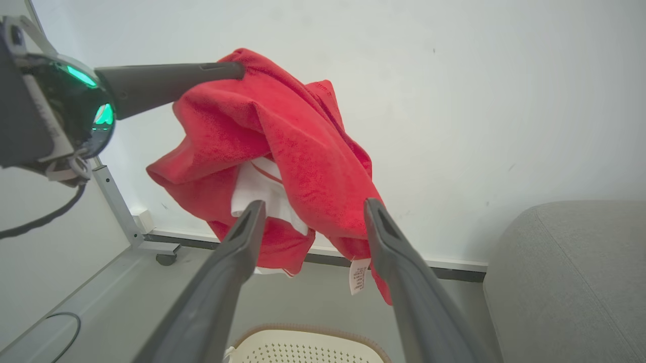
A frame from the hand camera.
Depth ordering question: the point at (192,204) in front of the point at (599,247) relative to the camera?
yes
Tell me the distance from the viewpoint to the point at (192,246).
approx. 97.6 centimeters
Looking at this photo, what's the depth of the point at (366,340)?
approx. 45.5 centimeters
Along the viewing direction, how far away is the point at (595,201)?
approx. 41.8 centimeters
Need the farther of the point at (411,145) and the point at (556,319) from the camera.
the point at (411,145)
